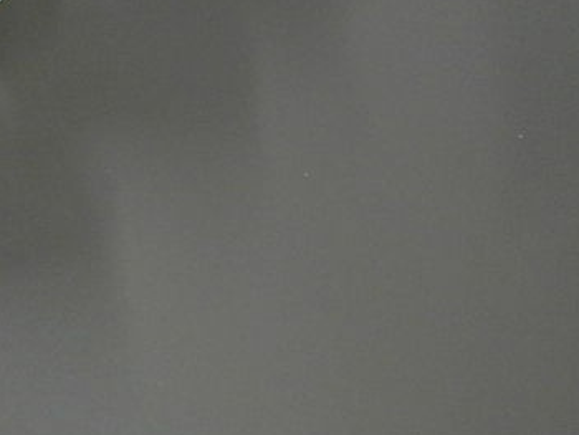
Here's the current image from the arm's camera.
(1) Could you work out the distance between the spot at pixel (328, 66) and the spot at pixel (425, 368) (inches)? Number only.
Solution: 5.7
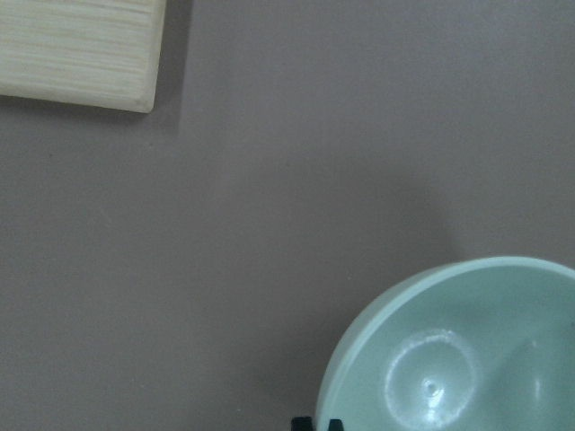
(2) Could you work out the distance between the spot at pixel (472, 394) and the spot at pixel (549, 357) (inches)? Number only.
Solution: 1.6
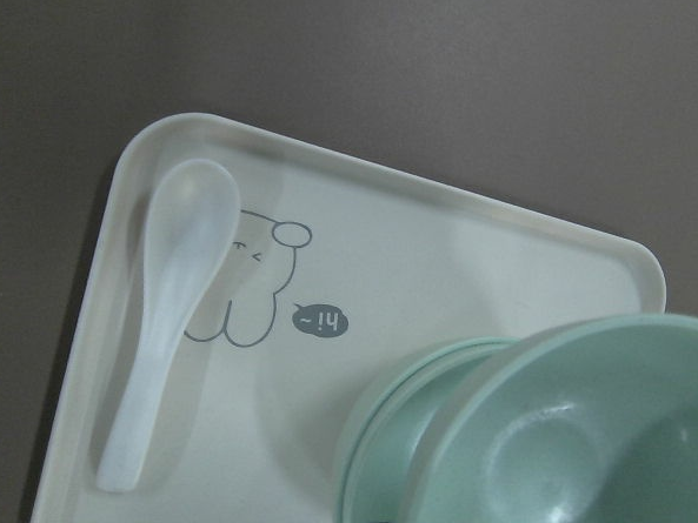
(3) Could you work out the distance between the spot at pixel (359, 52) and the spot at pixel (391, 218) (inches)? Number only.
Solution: 3.3
